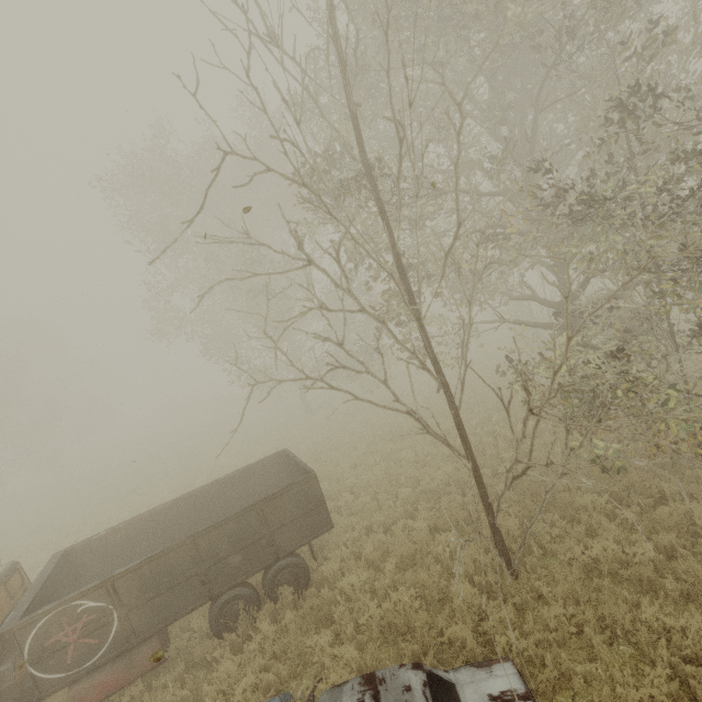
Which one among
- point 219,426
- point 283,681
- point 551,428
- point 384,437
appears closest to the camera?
point 283,681

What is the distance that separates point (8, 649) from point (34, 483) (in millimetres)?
29085

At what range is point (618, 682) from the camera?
474 centimetres

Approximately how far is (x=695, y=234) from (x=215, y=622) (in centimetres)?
1161

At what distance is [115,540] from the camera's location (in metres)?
8.88

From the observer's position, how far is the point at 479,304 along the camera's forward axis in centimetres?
1003

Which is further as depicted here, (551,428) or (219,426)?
(219,426)

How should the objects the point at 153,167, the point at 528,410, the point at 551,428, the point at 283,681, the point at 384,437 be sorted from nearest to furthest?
the point at 528,410 < the point at 283,681 < the point at 551,428 < the point at 384,437 < the point at 153,167

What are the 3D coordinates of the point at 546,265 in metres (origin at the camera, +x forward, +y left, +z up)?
(11.37, -6.34, 2.75)

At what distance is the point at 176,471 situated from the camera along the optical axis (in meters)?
20.1

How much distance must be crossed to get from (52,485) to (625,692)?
3353 cm

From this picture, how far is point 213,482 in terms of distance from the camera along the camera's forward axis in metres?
9.90

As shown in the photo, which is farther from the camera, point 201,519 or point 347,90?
point 201,519

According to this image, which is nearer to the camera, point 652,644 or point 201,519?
point 652,644

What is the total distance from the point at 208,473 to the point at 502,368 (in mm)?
16907

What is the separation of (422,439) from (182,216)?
16633 mm

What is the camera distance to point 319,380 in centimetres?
643

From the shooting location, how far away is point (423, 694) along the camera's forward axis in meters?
4.27

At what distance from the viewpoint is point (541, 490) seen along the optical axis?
27.8ft

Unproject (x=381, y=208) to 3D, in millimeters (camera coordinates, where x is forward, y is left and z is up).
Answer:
(5980, -514, 2420)

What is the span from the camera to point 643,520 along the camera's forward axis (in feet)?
24.1

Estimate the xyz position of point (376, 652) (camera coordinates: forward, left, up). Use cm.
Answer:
(617, -45, -529)
